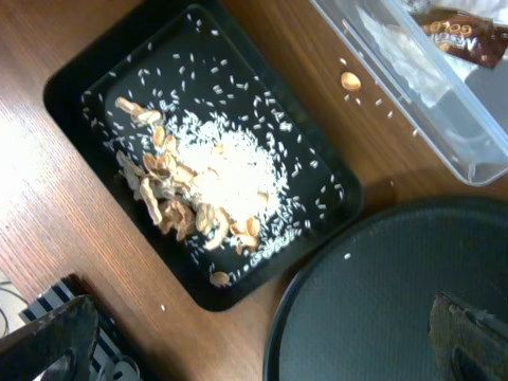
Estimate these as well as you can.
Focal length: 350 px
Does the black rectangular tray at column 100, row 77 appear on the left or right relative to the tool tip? left
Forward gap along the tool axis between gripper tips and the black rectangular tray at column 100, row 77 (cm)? 29.2cm
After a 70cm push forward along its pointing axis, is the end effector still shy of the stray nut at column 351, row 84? nope
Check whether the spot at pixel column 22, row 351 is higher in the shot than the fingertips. nope
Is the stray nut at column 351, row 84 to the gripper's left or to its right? right
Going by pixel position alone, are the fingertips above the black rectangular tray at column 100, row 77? nope
